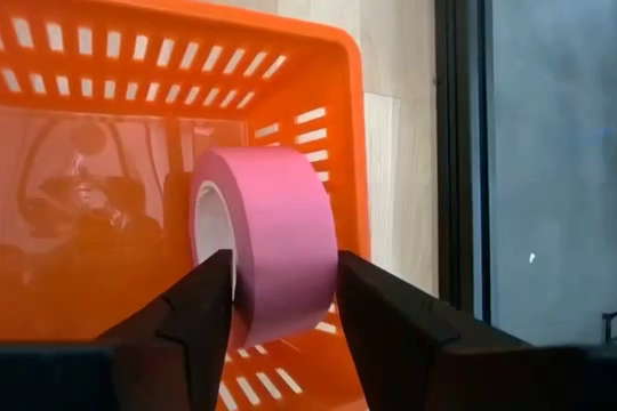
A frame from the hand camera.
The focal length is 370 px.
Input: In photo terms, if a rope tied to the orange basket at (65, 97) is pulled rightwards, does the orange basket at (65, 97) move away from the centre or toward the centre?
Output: toward the centre
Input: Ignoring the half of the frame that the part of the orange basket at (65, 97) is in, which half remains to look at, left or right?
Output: right
